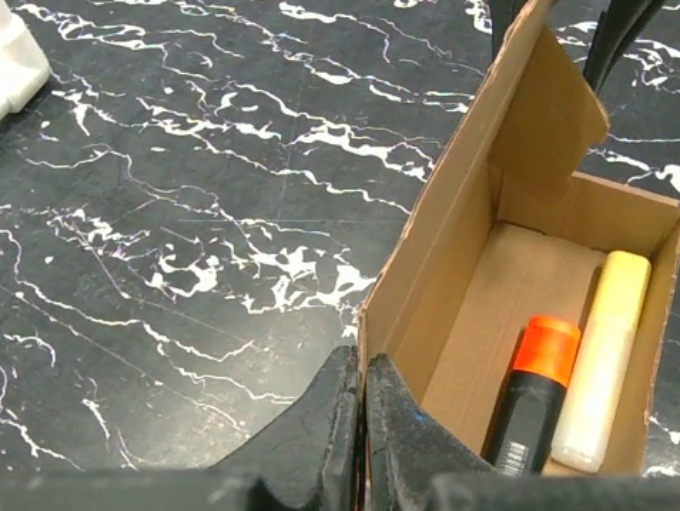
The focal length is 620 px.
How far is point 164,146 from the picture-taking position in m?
0.431

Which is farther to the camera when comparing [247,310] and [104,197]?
[104,197]

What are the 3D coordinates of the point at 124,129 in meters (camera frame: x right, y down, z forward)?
(-0.150, -0.088, 0.445)

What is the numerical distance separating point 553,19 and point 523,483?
49.5cm

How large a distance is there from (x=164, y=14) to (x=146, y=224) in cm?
22.0

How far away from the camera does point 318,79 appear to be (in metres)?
0.454

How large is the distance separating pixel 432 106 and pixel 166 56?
21.3 cm

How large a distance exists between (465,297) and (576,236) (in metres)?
0.071

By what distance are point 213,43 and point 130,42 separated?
0.069m

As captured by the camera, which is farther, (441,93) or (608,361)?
(441,93)

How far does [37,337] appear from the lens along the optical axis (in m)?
0.352

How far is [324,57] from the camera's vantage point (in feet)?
1.528

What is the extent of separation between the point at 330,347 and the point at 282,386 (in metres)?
0.032

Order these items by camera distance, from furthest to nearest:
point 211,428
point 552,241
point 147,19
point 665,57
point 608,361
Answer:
1. point 147,19
2. point 665,57
3. point 552,241
4. point 211,428
5. point 608,361

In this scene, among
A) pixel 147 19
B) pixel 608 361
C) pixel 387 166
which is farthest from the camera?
pixel 147 19

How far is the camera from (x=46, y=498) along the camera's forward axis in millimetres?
33

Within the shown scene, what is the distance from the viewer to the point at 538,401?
27.6cm

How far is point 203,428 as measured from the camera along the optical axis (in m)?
0.309

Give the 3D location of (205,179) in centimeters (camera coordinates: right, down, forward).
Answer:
(-8.6, -4.9, 40.9)

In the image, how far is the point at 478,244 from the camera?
328 mm

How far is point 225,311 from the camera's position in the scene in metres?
0.348

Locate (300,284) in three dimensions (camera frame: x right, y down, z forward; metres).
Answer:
(-0.022, 0.017, 0.352)

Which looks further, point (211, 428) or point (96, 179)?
point (96, 179)
